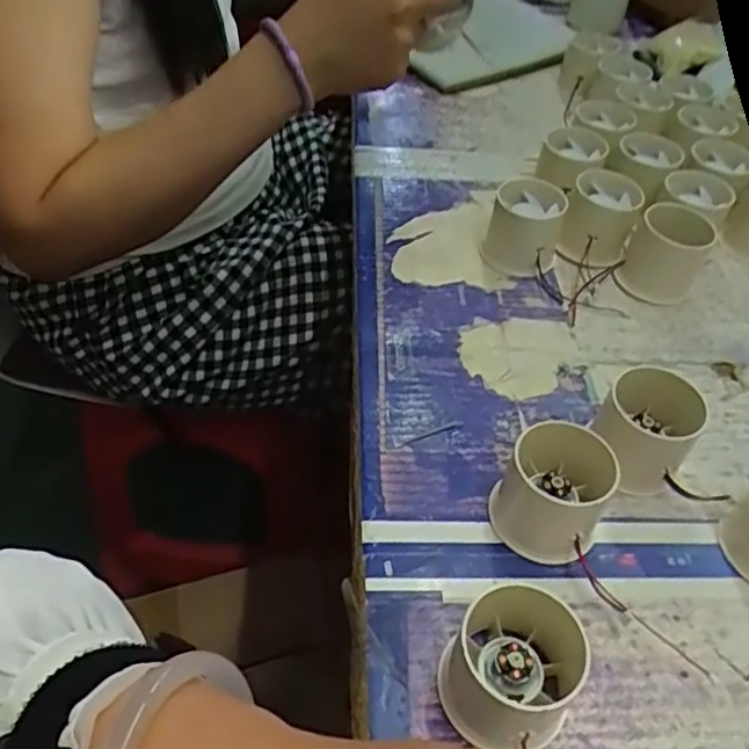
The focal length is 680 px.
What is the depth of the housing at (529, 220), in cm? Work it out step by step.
Edges: (536, 177), (510, 275)
True span ≈ 7.4 cm
Span in the image = √((536 - 510)² + (275 - 177)²) = 101 px
Depth = focal length × true span / span in the image = 680 × 7.4 / 101 = 49.8 cm
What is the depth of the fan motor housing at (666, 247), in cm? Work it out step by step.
Edges: (690, 208), (638, 298)
True span ≈ 7.4 cm
Span in the image = √((690 - 638)² + (298 - 208)²) = 104 px
Depth = focal length × true span / span in the image = 680 × 7.4 / 104 = 48.4 cm
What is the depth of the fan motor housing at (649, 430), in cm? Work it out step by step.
Edges: (691, 383), (619, 489)
True span ≈ 6.9 cm
Span in the image = √((691 - 619)² + (489 - 383)²) = 128 px
Depth = focal length × true span / span in the image = 680 × 6.9 / 128 = 36.7 cm
